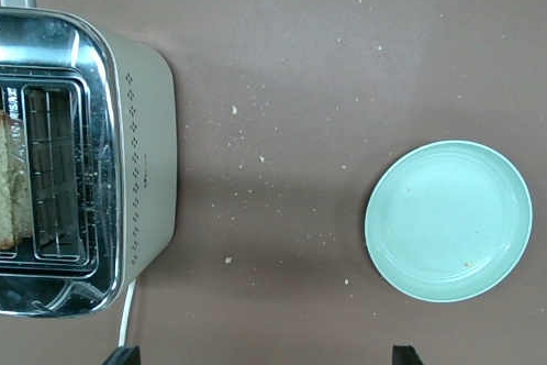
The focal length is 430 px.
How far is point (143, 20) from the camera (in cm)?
47.9
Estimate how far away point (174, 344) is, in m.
0.56
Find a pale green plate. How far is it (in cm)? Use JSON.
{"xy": [448, 222], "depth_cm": 51.9}
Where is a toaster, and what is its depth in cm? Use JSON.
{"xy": [87, 90], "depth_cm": 31.8}
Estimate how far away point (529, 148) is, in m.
0.51
